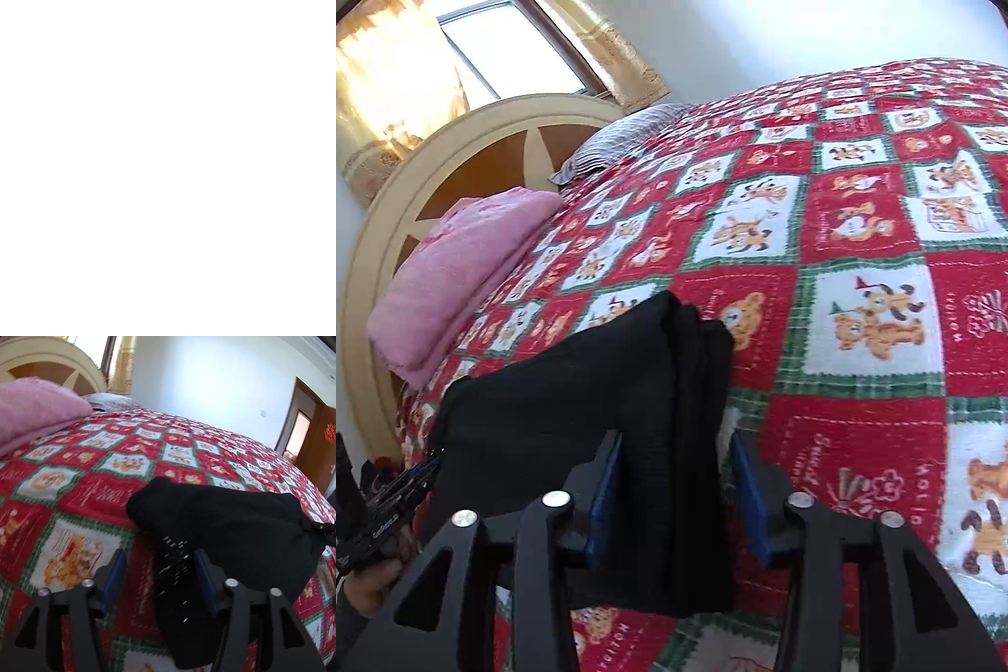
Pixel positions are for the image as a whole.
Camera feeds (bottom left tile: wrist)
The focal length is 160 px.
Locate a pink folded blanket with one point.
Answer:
(8, 421)

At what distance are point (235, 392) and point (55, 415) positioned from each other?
233.8cm

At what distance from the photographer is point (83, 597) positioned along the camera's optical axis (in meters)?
0.056

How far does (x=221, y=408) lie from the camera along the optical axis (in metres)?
1.891

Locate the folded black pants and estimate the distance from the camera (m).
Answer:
(228, 522), 0.134 m

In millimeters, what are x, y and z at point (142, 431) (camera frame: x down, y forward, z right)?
(-236, 471, -80)

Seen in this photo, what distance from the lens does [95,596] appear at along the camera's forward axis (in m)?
0.061

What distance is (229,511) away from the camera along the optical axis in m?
0.147

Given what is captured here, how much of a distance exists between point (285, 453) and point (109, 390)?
15.294 ft

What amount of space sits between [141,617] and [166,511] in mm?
87

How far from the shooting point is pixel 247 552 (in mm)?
113

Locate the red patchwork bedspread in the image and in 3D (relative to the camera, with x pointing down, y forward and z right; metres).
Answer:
(81, 501), at (-0.004, 0.161, -0.099)

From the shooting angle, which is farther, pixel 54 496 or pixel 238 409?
pixel 238 409

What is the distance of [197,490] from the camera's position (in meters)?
0.156

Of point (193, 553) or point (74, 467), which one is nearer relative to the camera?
point (193, 553)

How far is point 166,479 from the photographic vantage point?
163 millimetres

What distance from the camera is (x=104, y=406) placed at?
0.772 meters

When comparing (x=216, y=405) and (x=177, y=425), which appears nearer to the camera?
(x=177, y=425)

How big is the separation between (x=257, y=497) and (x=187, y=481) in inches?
4.43

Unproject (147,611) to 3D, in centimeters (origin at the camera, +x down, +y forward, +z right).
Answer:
(8.1, 9.8, -1.4)
